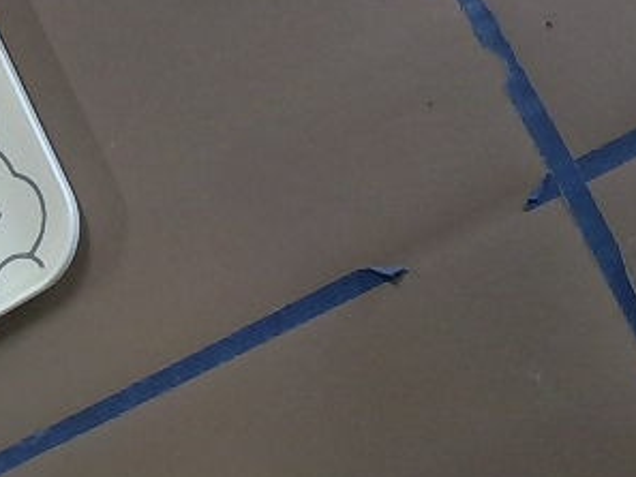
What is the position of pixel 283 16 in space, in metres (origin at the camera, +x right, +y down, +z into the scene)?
(-0.015, -0.096, 0.426)

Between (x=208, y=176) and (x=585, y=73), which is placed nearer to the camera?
(x=585, y=73)

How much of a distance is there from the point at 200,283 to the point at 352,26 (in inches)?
5.03

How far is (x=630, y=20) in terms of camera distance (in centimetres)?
38.8

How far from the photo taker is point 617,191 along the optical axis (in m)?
0.39

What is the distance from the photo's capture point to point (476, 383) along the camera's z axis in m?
0.40

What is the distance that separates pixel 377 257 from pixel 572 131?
0.09 m

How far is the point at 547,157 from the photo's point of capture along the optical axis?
15.54 inches

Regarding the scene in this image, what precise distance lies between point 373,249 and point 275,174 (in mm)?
54

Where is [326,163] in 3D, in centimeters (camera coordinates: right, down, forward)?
(0.3, -3.2, 41.9)

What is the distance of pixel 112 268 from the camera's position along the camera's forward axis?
0.44 m

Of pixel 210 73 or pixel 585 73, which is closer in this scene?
pixel 585 73

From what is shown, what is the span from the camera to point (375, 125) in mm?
414

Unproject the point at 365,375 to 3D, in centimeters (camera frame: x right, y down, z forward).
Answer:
(1.9, 5.7, 41.1)

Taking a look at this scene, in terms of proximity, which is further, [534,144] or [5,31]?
[5,31]

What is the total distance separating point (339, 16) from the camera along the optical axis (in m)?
0.42

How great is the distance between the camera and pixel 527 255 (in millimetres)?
395

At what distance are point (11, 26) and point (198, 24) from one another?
3.78 inches

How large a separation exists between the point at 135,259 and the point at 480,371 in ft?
0.52

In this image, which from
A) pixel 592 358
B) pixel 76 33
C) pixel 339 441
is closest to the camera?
pixel 592 358

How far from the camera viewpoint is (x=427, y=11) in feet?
1.34

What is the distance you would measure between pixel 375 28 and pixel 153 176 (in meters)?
0.12

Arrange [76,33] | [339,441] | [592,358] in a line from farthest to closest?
[76,33], [339,441], [592,358]
